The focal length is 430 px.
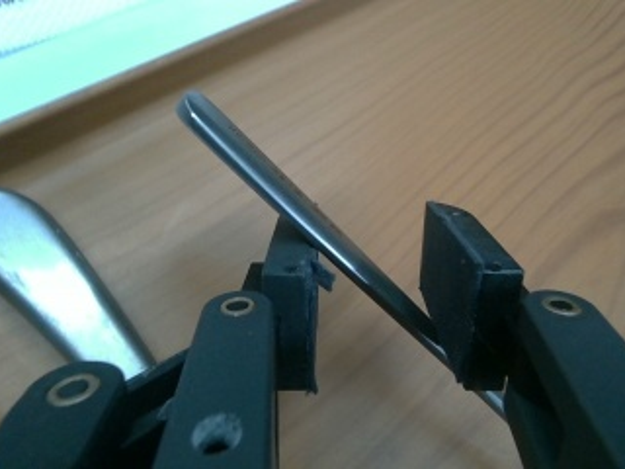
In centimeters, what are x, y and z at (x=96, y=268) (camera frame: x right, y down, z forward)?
(-5.2, 0.8, 10.4)

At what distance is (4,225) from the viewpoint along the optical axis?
0.311 ft

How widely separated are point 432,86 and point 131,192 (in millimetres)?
117

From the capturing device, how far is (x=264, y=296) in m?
0.074

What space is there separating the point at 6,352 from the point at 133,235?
0.036 m

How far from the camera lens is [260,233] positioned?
0.395 feet

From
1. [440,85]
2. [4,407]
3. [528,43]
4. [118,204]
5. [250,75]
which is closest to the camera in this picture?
[4,407]

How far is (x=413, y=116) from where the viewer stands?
155mm

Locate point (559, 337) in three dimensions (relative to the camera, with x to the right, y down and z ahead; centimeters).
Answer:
(3.7, 1.5, 6.1)

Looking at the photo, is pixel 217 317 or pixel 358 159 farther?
pixel 358 159

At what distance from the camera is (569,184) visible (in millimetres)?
170

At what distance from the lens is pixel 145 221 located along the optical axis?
0.365 feet

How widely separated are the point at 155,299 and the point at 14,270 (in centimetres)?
2.9

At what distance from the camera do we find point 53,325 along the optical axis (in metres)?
0.092

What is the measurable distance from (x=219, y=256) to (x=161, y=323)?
0.022 metres

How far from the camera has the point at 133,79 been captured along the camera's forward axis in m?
0.114

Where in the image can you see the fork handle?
(305, 210)

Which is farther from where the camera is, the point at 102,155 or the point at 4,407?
the point at 102,155
